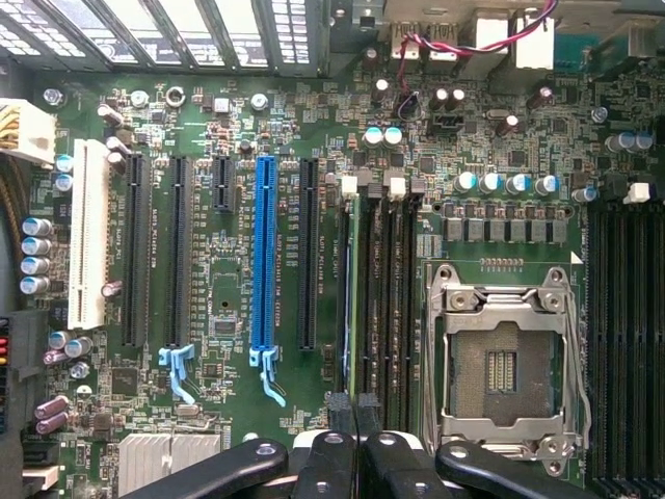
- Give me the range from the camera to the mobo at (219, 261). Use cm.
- approx. 20.1 centimetres
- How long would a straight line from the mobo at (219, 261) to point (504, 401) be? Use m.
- approx. 0.156 metres
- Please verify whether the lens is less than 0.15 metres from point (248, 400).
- no
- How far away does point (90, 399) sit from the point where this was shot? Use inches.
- approx. 7.8 inches
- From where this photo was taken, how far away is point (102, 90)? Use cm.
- approx. 20.1 centimetres
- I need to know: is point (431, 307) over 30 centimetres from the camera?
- no
